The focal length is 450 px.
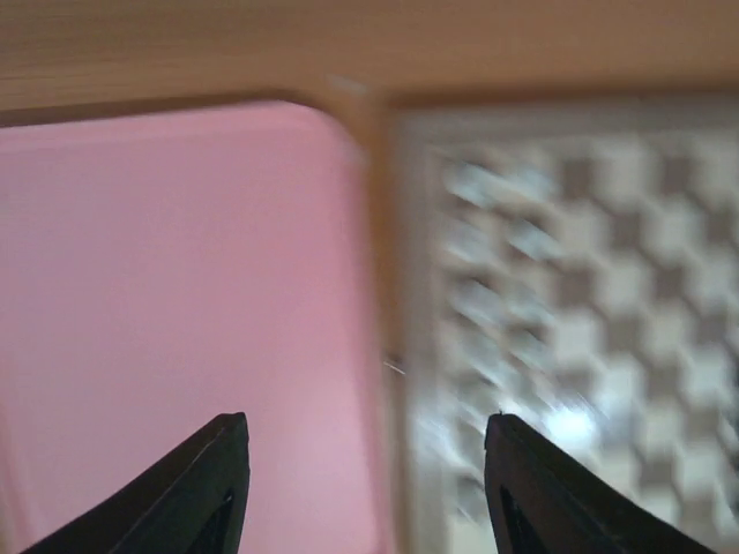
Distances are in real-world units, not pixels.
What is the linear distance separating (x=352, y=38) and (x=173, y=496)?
246 mm

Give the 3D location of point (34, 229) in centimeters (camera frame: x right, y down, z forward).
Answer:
(-18.0, -2.7, 24.2)

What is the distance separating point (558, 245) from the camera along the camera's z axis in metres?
0.250

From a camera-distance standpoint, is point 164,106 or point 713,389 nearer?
point 164,106

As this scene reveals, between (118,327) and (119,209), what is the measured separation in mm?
67

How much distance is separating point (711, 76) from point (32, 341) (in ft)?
1.401

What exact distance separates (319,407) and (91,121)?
203 millimetres

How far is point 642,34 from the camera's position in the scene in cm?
26.0

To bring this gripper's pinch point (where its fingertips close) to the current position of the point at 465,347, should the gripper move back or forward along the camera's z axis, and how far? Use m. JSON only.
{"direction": "forward", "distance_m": 0.160}

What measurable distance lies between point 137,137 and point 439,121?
0.161m

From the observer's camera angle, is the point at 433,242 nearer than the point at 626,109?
Yes

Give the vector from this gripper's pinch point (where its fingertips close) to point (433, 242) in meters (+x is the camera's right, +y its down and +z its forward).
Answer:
(0.036, -0.054, 0.149)

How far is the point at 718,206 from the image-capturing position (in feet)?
0.837

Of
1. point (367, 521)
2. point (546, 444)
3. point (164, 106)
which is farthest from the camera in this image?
point (367, 521)

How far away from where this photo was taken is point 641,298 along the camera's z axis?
0.852 ft

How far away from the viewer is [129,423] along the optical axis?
0.868 feet

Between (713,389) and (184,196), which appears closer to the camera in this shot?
(184,196)

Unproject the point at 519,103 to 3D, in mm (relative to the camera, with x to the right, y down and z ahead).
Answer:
(89, -102, 261)

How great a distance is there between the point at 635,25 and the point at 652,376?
0.206 meters

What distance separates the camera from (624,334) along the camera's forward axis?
26.2cm

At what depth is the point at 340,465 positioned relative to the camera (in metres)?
0.282

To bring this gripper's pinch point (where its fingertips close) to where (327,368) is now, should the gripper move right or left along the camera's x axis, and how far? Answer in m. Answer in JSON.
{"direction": "left", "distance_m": 0.023}

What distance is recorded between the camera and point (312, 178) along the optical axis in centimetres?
25.3

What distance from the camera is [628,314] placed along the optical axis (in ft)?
0.855

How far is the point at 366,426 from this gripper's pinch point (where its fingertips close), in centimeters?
19.2

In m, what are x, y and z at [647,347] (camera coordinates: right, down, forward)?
(0.167, 0.041, 0.265)

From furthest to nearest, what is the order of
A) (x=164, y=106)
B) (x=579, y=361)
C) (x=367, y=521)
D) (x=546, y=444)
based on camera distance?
(x=367, y=521) → (x=579, y=361) → (x=164, y=106) → (x=546, y=444)
